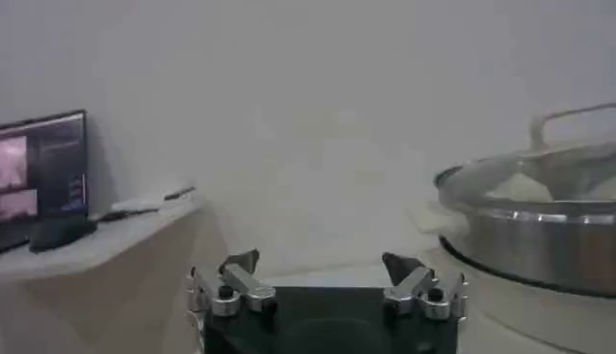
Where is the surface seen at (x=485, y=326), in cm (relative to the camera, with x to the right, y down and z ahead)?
(18.9, 15.8, 33.4)

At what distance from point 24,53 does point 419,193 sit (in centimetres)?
102.0

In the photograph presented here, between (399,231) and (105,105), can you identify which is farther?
(105,105)

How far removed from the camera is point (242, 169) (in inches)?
29.01

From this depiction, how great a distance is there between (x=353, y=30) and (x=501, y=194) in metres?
0.432

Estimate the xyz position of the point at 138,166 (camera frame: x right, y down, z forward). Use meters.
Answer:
(-0.419, -0.026, 0.787)

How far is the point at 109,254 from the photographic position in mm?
450

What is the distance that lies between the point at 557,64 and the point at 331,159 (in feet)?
1.535

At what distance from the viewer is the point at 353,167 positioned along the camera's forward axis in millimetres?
691

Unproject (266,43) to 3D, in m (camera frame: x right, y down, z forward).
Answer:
(-0.090, -0.290, 0.698)

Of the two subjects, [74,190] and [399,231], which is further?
[74,190]

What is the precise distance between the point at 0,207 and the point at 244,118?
65.5cm

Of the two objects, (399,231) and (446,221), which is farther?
(399,231)

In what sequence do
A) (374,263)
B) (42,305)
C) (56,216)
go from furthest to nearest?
1. (42,305)
2. (56,216)
3. (374,263)

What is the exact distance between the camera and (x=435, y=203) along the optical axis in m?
0.382

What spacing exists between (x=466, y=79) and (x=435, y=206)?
0.383m

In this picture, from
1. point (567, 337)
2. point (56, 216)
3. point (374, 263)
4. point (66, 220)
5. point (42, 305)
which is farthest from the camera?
point (42, 305)

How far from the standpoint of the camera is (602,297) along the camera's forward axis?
0.772 ft

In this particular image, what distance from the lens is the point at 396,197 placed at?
26.78 inches

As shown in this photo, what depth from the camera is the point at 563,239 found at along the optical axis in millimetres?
243

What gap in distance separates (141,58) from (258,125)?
0.327m

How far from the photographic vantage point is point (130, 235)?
1.675ft

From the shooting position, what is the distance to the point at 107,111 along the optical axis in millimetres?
787
